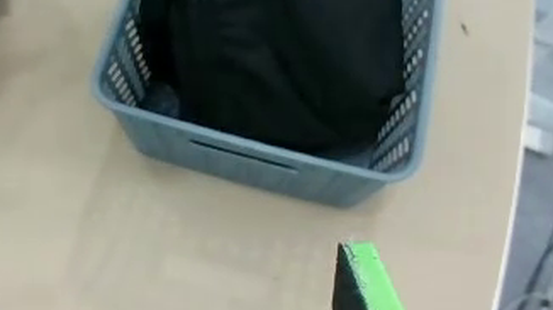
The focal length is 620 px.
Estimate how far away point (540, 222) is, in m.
1.33
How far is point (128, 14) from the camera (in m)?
0.43
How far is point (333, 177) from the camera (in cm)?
40.0
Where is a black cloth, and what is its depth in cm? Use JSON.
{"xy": [275, 39], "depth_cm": 42.8}
